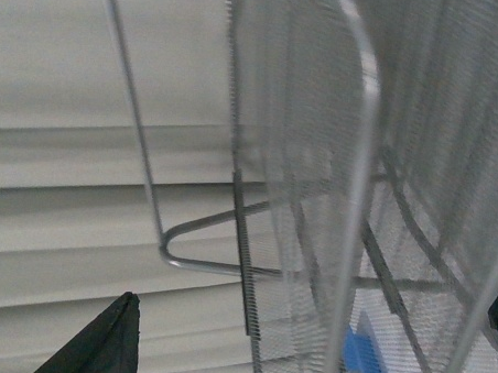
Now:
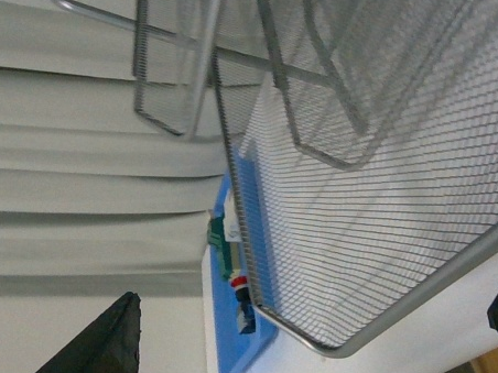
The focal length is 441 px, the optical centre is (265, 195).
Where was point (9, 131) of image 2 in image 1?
hidden
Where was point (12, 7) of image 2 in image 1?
[126, 243]
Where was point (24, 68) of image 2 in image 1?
[139, 288]
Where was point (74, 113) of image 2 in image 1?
[185, 318]
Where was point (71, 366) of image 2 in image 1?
on the gripper
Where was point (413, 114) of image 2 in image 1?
out of view
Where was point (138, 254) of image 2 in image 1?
out of view
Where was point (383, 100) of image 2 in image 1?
out of view
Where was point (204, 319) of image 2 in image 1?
out of view
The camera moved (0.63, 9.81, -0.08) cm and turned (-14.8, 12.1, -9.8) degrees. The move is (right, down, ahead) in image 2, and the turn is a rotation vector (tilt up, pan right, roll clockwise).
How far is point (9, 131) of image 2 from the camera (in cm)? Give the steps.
In image 1: hidden, so can't triangulate
Depth ~ 64.0 cm
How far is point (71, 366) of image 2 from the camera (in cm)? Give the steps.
In image 1: it moves with the camera, so can't triangulate
Depth ~ 7.5 cm
